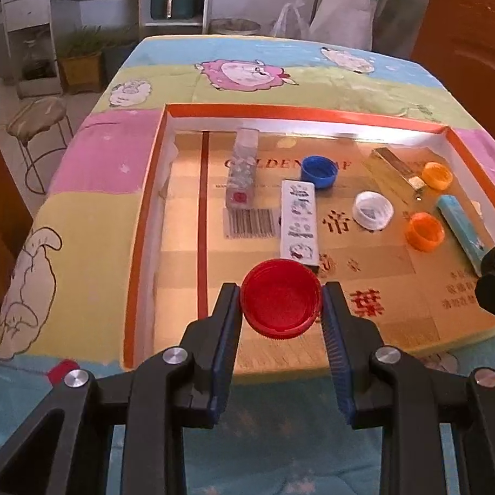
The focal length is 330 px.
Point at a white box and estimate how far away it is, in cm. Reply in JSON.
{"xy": [299, 220], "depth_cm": 22.6}
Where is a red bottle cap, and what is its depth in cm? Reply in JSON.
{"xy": [281, 298], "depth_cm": 12.1}
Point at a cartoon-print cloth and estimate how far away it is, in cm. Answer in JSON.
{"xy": [231, 79], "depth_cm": 39.8}
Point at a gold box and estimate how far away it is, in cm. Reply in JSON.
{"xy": [394, 168], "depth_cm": 27.7}
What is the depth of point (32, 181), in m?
1.053
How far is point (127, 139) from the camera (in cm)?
28.2
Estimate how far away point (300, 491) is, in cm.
12.1
